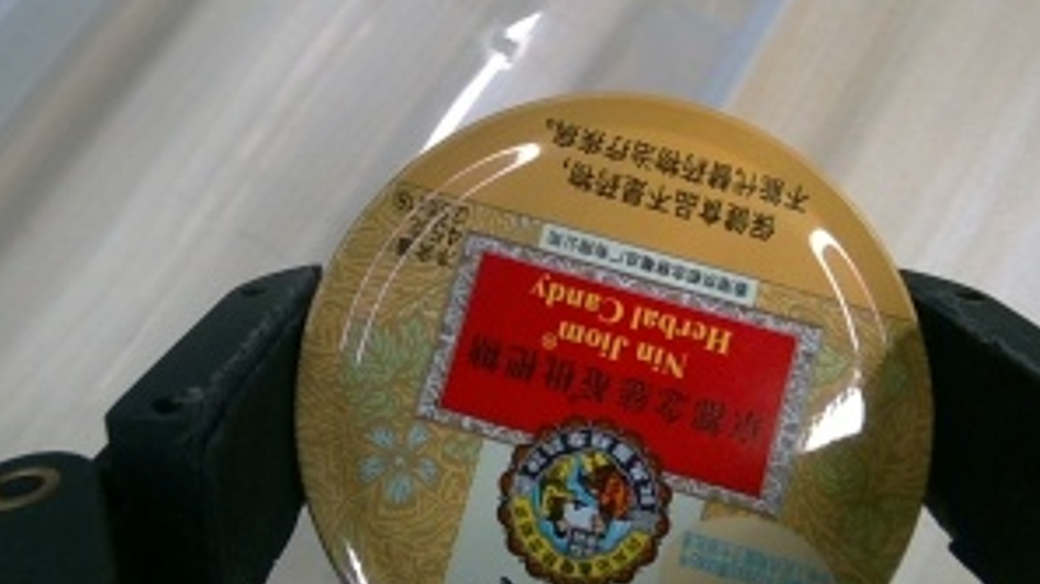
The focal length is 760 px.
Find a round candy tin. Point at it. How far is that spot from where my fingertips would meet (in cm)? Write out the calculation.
Where the fingertips would meet: at (601, 309), depth ≈ 11.2 cm
Round candy tin: at (618, 410), depth ≈ 7.8 cm
Forward = object depth − fingertip depth = 7.8 − 11.2 = -3.4 cm
Right of the fingertips ≈ -0.2 cm
Down from the fingertips ≈ 0.8 cm
Straight-line distance = √(forward² + right² + down²) = √((-3.4)² + (-0.2)² + 0.8²) = 3.5 cm
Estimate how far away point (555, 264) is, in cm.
8.0
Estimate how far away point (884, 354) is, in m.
0.079
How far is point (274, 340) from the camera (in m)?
0.080
